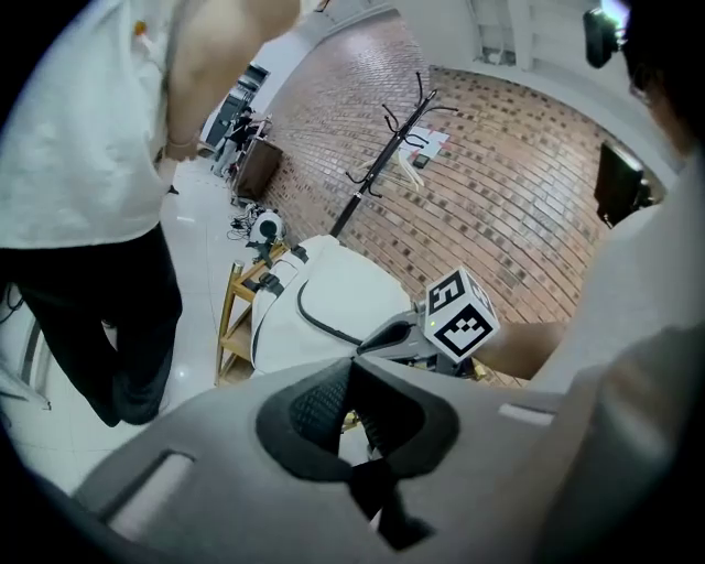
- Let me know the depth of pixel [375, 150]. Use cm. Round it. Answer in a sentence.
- Looking through the camera, pixel [375, 150] is about 116 cm away.
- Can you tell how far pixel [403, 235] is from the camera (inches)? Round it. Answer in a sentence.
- Pixel [403, 235] appears at a camera distance of 40 in.
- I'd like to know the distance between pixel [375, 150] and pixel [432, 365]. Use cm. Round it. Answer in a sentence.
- Pixel [432, 365] lies at a distance from pixel [375, 150] of about 153 cm.
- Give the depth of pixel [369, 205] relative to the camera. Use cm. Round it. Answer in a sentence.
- Pixel [369, 205] sits 118 cm from the camera.
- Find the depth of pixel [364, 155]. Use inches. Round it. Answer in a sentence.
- The estimated depth of pixel [364, 155] from the camera is 48 in.
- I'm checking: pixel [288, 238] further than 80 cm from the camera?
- yes
